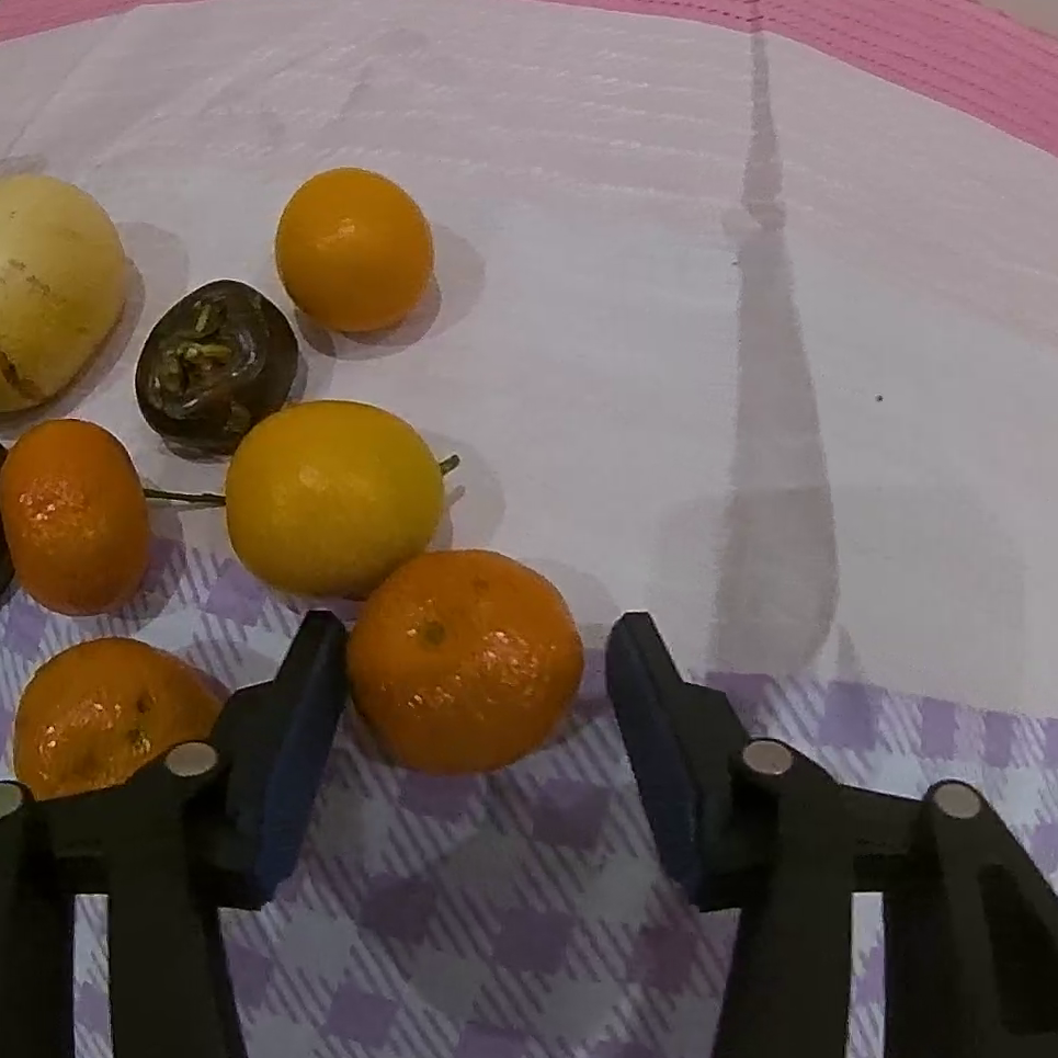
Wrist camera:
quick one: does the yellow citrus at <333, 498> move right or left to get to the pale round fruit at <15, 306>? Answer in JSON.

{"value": "left"}

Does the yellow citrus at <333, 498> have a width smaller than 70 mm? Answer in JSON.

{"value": true}

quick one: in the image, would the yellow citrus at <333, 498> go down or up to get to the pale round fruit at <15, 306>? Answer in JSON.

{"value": "up"}

